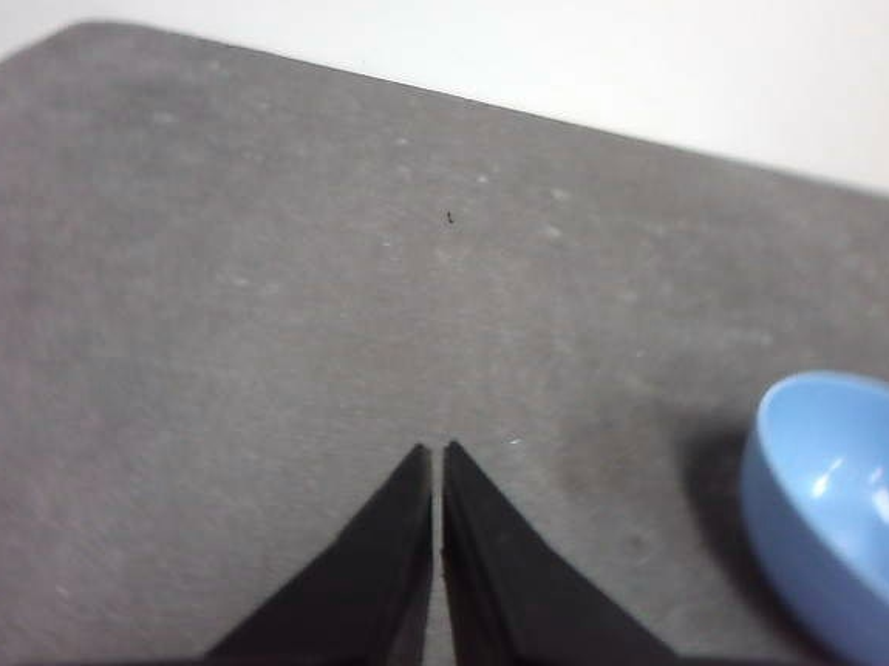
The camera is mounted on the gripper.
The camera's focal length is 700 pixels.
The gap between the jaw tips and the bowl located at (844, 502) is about 10.2 inches.
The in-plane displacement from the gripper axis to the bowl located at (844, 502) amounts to 6.9 inches to the right and 4.7 inches down.
